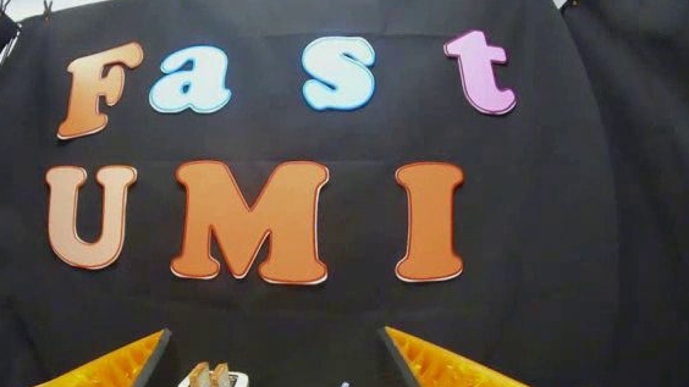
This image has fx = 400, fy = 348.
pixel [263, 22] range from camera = 38.5 in
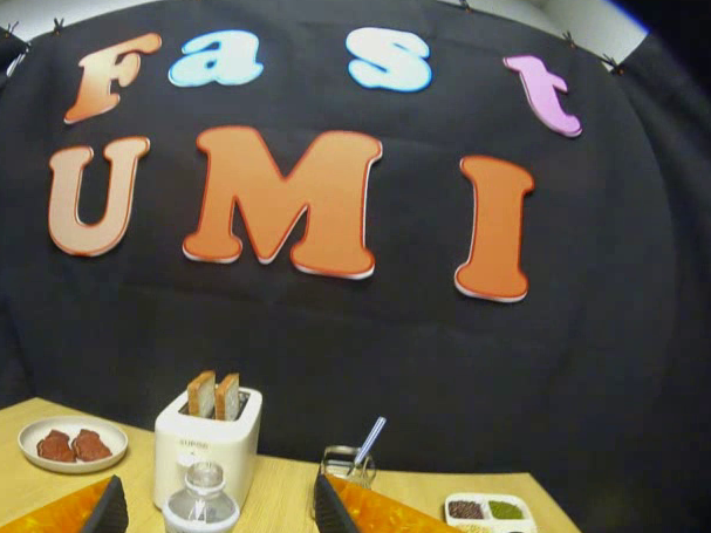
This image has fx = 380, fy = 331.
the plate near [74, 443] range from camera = 15.6 in
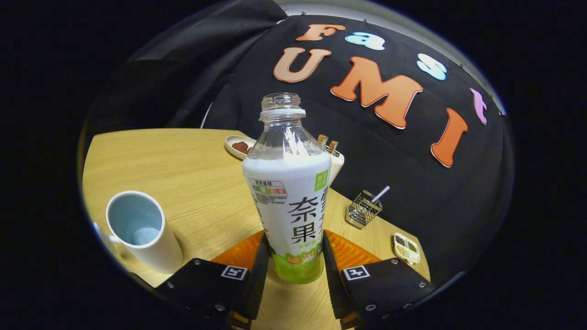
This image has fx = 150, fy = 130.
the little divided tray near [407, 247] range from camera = 12.4 in
